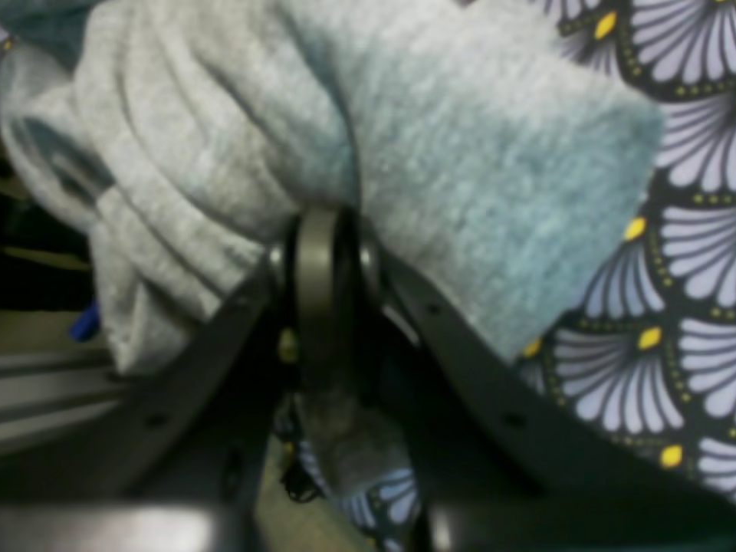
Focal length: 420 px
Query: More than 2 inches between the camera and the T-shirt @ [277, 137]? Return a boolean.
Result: true
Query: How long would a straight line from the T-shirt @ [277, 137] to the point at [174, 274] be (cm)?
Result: 5.7 centimeters
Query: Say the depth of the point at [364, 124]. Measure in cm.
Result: 11.4 centimeters
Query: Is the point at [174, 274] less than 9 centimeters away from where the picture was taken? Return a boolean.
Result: false
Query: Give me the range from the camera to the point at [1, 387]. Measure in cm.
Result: 20.2 centimeters
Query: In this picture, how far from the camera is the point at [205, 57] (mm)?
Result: 129 millimeters
